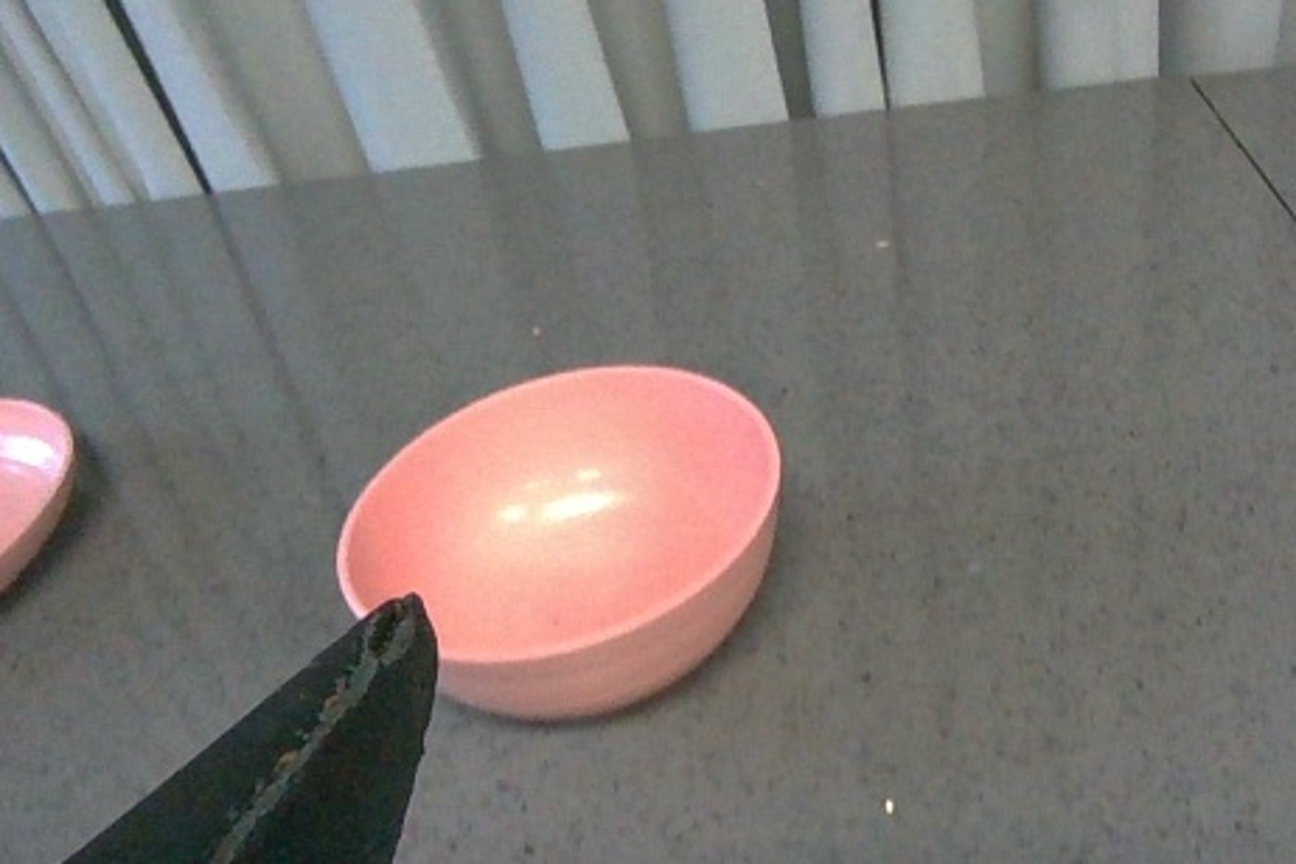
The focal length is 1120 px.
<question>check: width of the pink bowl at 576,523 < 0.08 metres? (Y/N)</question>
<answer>N</answer>
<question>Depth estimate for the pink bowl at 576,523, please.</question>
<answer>0.398 metres</answer>
